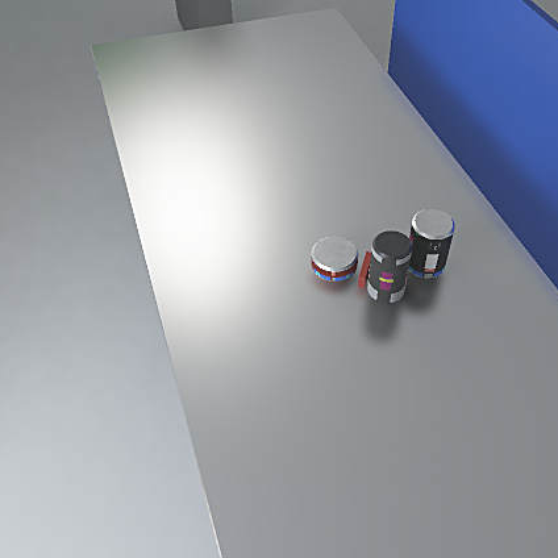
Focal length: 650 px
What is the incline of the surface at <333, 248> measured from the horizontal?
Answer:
0 deg
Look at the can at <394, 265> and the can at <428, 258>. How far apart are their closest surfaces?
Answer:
29 millimetres
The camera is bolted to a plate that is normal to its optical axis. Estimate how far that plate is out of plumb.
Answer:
50 deg
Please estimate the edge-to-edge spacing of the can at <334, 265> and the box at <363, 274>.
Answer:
10 millimetres
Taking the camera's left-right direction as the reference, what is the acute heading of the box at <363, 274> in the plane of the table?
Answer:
73 deg
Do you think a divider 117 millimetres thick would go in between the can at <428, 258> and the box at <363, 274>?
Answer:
No
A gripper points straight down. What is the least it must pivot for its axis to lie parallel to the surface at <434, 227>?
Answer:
90 deg
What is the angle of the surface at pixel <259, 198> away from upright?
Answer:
90 deg
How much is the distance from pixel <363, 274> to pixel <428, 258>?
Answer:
116 millimetres
